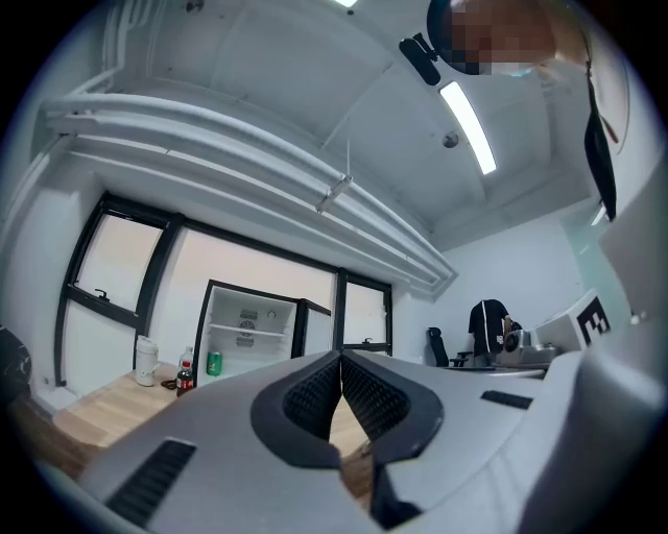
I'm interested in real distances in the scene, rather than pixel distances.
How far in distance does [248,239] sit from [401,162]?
7.014 feet

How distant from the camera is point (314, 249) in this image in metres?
1.432

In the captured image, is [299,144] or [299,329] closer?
[299,329]

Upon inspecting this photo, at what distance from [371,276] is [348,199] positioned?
1087 mm

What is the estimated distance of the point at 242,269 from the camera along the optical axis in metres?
1.224

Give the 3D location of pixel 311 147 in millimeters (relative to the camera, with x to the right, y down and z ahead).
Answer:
(-291, -1397, 1528)

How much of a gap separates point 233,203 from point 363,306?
169.6cm

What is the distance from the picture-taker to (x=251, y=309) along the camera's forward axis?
30.17 inches

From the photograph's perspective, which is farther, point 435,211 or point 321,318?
point 435,211

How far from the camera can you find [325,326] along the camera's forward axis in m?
0.910

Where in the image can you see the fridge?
[246, 335]

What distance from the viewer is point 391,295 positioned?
2.179m

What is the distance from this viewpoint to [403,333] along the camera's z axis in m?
1.871

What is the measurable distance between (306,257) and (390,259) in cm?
104.8

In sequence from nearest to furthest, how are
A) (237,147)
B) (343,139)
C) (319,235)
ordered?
1. (237,147)
2. (319,235)
3. (343,139)

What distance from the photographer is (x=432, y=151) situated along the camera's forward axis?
1.609 meters

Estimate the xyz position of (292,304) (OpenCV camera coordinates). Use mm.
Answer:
(-207, 164, 711)

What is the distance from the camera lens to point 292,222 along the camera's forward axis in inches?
50.30
